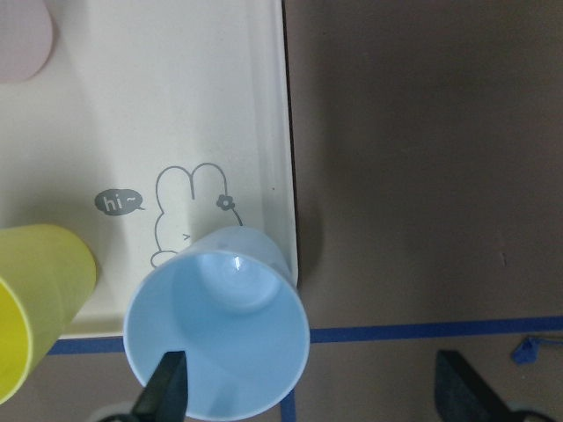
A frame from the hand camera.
1. Suppose the cream bear-print tray at 176,105 moved straight down the image without any sideways drift. Would it end up in the left half of the frame?
yes
2. Would turning the camera left swing it toward or away from the cream bear-print tray at 176,105?
toward
